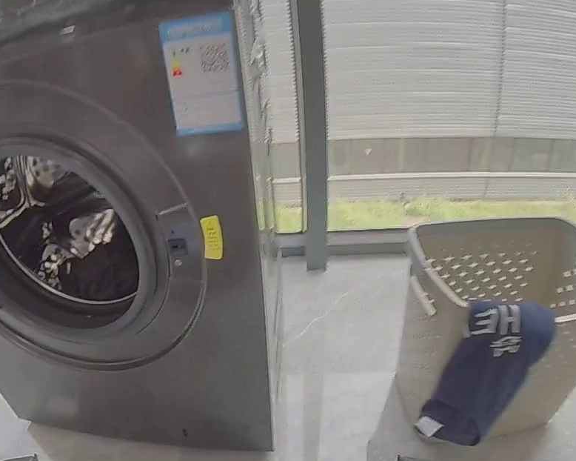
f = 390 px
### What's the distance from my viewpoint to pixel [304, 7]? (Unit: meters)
0.883m.

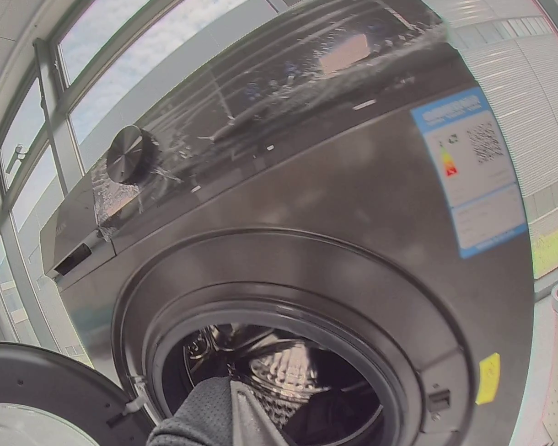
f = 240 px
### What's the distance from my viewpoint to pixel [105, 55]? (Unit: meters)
1.052m.

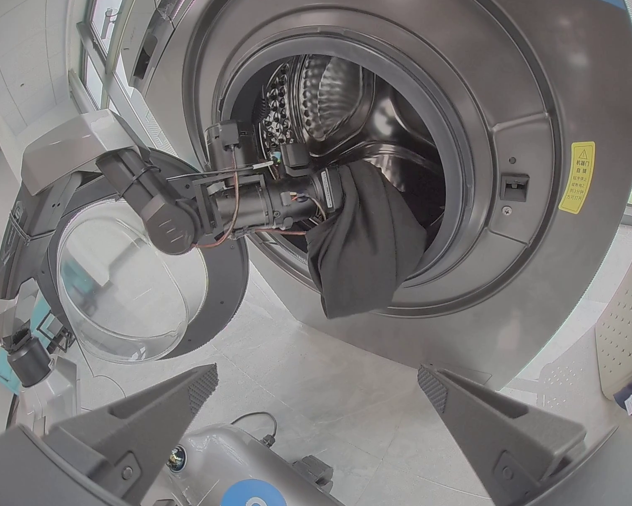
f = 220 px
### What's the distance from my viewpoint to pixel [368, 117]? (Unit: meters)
0.399m.

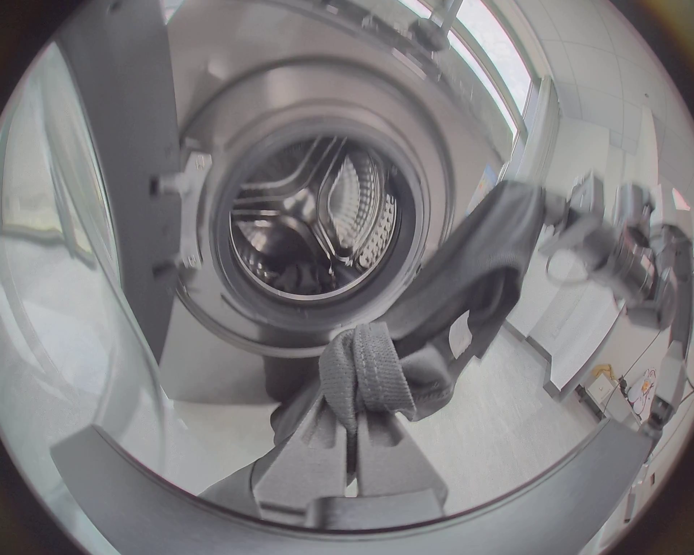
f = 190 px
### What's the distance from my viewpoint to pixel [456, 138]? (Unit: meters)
0.224m.

